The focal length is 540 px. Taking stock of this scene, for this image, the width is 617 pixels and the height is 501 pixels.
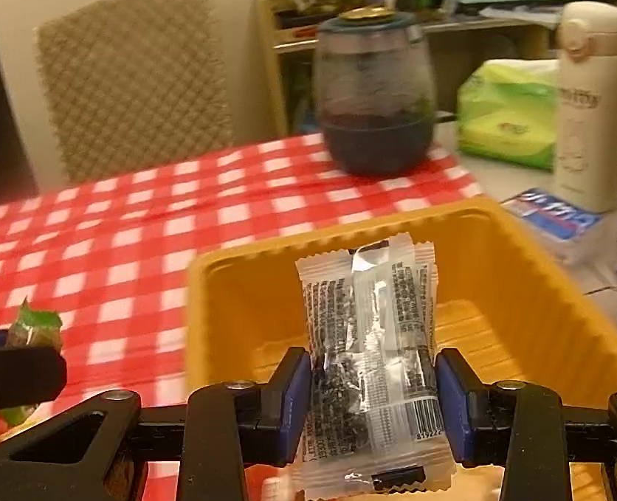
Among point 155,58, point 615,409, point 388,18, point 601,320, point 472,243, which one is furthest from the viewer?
point 155,58

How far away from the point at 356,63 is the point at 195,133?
0.78 meters

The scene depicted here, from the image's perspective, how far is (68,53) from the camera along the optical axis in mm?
1097

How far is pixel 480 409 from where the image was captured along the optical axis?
9.4 centimetres

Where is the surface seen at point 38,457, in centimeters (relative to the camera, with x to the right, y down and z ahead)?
(-4.3, 3.2, 7.5)

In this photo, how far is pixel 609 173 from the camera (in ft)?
1.40

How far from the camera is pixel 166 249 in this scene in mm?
506

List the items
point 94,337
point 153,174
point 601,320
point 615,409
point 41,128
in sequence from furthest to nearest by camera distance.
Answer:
point 41,128
point 153,174
point 94,337
point 601,320
point 615,409

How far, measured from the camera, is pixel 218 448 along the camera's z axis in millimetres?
77

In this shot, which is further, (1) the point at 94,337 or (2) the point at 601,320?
(1) the point at 94,337

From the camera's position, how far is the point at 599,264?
1.283ft

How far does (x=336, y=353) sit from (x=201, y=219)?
415mm

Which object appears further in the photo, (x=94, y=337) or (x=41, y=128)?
(x=41, y=128)

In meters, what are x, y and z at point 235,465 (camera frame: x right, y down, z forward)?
(-0.011, 0.030, 0.072)

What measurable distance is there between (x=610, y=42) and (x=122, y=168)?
1089 millimetres

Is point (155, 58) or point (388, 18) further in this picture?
point (155, 58)

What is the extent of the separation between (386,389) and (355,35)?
1.452 feet

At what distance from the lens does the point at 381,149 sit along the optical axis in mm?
542

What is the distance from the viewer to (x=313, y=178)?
0.59 m

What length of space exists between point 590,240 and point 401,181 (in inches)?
8.35

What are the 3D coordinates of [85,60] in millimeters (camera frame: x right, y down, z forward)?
(-507, -415, 1114)

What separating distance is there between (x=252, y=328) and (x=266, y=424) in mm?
277

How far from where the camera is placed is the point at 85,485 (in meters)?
0.06
